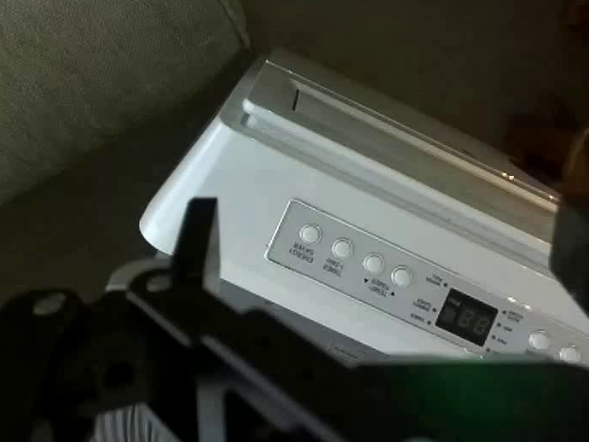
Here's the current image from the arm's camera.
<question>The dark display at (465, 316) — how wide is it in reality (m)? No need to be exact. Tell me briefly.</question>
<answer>The physical width of the dark display at (465, 316) comes out to 0.04 meters.</answer>
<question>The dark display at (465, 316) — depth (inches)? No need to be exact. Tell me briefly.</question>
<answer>The camera is separated from the dark display at (465, 316) by 18 inches.</answer>
